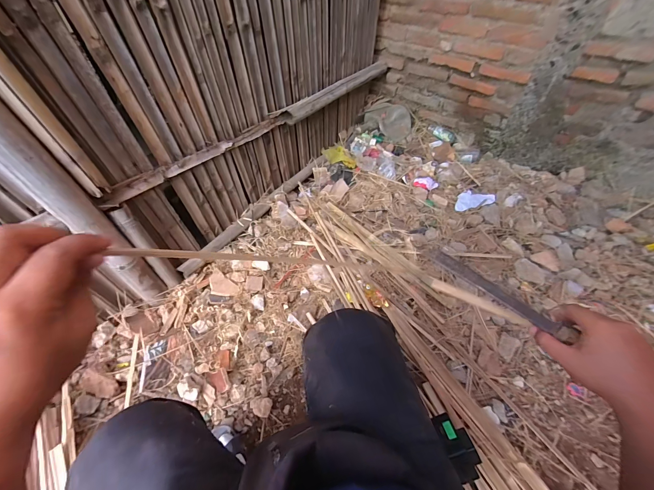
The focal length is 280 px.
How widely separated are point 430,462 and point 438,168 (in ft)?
4.13

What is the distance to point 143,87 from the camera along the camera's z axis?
0.69m

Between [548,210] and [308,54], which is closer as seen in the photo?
[308,54]

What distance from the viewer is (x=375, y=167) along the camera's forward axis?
136.8cm

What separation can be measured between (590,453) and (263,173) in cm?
128.6

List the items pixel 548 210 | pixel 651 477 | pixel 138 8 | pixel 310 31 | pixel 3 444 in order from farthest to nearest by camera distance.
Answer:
1. pixel 548 210
2. pixel 310 31
3. pixel 138 8
4. pixel 651 477
5. pixel 3 444

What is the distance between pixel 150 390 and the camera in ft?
2.52

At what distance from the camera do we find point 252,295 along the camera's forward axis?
3.143ft

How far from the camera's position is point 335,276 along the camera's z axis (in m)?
1.00

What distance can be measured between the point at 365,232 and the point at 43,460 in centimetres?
104.9

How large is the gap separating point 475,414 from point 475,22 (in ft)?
4.93

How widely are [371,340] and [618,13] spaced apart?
1.47m

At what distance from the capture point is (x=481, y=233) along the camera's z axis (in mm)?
1122

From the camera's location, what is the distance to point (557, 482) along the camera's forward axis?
0.68 meters

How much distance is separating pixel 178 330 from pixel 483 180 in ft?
4.52

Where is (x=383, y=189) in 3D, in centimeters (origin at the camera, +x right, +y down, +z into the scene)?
(25.1, -24.8, 126.5)

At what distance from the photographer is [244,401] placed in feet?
2.57

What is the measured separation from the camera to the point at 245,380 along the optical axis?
807mm

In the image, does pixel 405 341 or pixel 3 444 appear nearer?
pixel 3 444

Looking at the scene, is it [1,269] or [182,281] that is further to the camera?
[182,281]

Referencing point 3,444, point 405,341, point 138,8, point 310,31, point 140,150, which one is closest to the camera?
point 3,444

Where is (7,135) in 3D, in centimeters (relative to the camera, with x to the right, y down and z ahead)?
(-57.0, -19.5, 50.4)

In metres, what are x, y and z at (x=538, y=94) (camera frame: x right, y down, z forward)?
(0.910, -0.649, 1.219)
